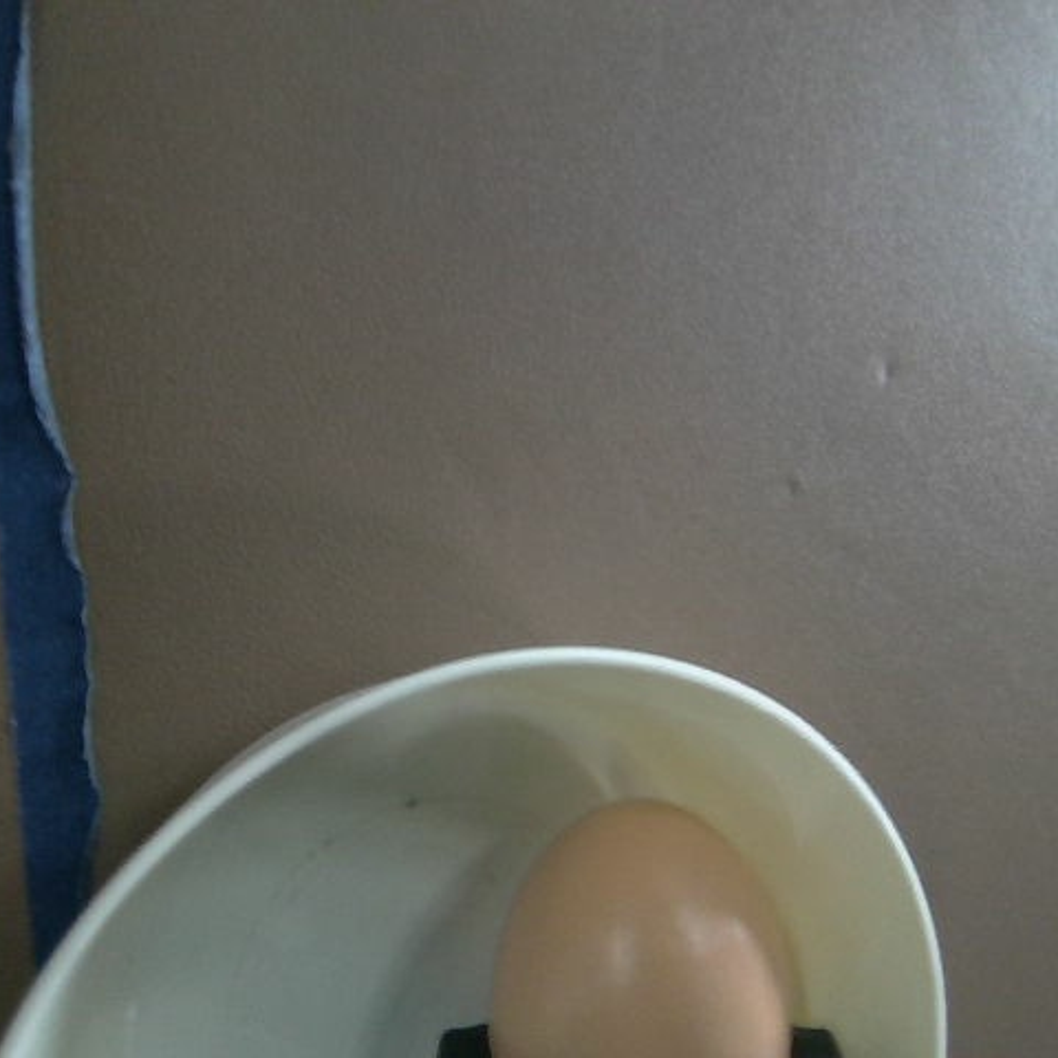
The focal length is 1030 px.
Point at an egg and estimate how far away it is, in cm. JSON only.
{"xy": [644, 948], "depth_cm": 14.0}
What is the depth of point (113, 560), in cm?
13.8
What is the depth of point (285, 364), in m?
0.146
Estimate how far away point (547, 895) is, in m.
0.149
